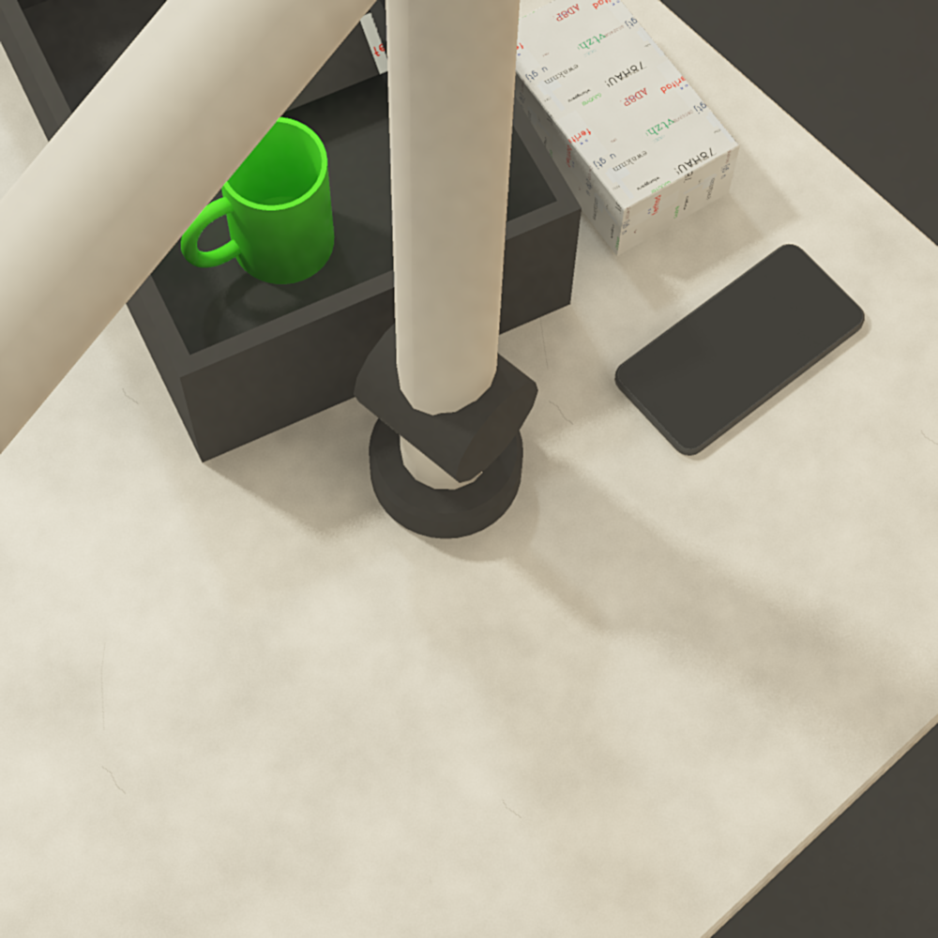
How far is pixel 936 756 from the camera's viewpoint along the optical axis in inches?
86.13

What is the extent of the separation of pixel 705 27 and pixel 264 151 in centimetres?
135.9

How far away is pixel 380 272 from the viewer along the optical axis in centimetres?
135.3

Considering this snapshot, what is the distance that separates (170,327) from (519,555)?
256 millimetres

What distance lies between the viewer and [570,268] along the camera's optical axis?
4.275ft

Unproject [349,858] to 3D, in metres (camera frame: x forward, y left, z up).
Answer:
(1.199, 0.069, -0.225)

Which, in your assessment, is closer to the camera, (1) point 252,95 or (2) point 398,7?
(1) point 252,95

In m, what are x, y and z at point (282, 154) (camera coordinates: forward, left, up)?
(1.324, 0.119, 0.201)

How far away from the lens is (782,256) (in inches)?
53.36

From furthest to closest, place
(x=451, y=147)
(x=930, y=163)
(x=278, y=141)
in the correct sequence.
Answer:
(x=930, y=163), (x=278, y=141), (x=451, y=147)

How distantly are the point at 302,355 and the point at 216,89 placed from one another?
52.9 centimetres

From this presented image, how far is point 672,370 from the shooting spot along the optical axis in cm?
132.1

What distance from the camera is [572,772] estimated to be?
4.006ft

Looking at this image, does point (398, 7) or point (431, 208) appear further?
point (431, 208)

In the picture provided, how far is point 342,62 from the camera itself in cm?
137.2

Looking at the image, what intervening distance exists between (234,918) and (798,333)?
1.672ft

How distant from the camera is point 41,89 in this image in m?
1.269
